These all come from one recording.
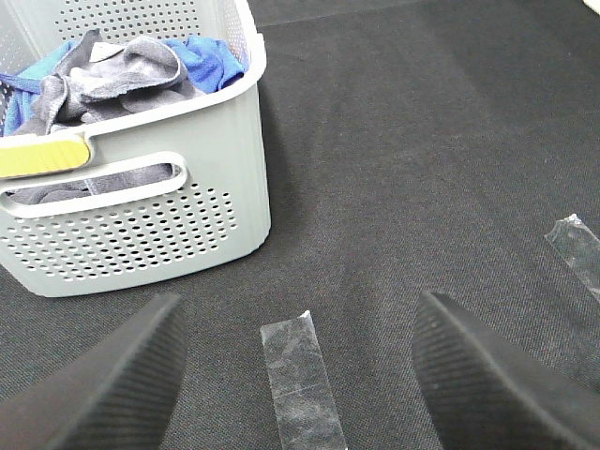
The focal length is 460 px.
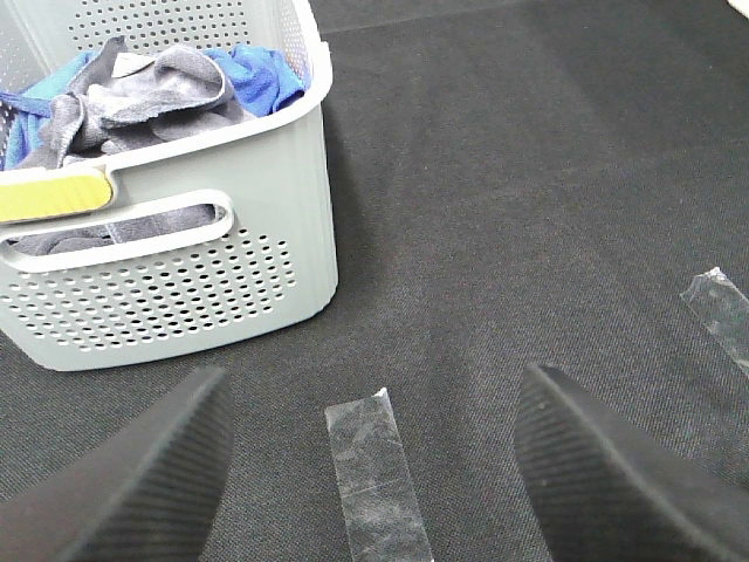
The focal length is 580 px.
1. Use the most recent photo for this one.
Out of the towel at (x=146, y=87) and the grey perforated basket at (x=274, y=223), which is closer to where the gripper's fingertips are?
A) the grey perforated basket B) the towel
A)
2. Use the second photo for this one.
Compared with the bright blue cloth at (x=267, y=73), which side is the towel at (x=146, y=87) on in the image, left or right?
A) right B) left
B)
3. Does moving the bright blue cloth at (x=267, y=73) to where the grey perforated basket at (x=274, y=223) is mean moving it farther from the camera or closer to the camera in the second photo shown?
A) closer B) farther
A)
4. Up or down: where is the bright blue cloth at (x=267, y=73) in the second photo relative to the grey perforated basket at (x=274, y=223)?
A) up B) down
A)
